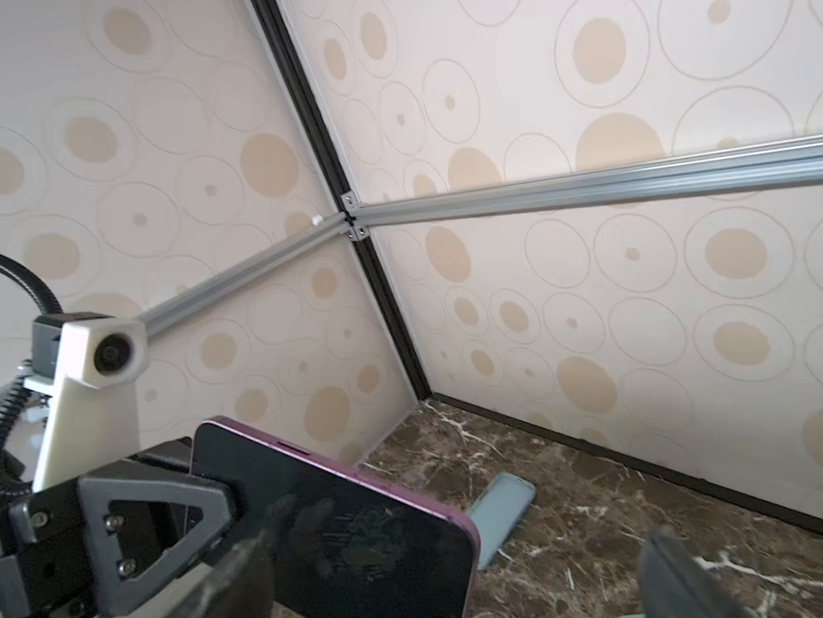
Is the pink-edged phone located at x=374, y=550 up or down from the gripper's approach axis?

down

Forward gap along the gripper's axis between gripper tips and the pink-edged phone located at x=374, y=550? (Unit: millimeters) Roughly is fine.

62 mm

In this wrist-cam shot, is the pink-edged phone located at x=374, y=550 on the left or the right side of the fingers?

left

